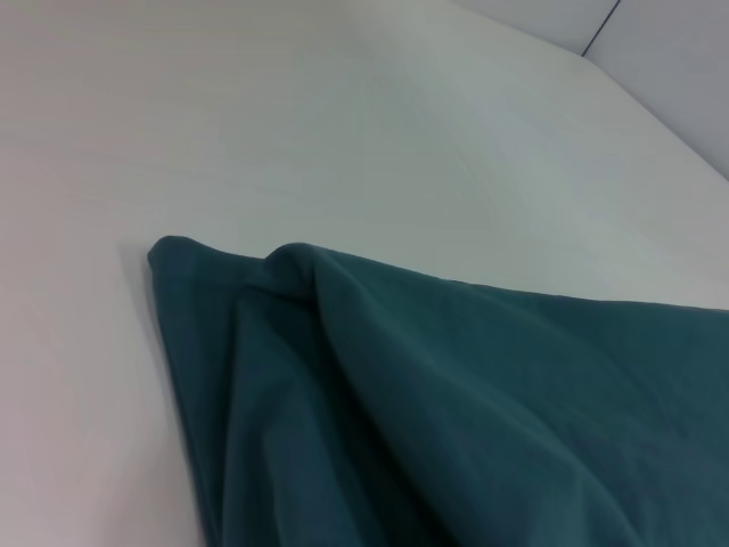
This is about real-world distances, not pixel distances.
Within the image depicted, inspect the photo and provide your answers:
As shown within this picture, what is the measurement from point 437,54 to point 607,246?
1.090ft

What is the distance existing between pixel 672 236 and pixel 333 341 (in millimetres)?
488

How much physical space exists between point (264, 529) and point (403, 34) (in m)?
0.660

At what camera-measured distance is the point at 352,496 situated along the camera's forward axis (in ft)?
0.817

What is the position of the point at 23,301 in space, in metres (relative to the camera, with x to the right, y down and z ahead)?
(-0.121, 0.008, 0.255)

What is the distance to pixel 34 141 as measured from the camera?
1.087ft

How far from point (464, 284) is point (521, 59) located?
0.649 metres

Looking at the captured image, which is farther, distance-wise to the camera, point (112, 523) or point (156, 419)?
point (156, 419)

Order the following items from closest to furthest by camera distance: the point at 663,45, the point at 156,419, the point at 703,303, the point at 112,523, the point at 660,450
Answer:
1. the point at 112,523
2. the point at 156,419
3. the point at 660,450
4. the point at 703,303
5. the point at 663,45

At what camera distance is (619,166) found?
2.535 feet

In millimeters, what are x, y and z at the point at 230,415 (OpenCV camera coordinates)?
(-46, 50, 252)

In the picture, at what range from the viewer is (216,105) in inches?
17.51

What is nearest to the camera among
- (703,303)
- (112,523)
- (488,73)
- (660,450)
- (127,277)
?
(112,523)

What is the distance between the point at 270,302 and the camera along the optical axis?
1.013 feet

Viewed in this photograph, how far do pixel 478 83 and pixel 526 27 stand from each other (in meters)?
0.414

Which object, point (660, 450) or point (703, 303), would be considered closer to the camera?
point (660, 450)

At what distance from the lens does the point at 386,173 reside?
48.2cm

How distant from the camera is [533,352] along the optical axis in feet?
1.248

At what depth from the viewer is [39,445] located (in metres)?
0.215

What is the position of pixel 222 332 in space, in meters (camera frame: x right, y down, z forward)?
(-0.055, 0.022, 0.285)

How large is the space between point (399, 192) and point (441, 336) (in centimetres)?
14.8

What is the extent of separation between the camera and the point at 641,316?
1.592ft
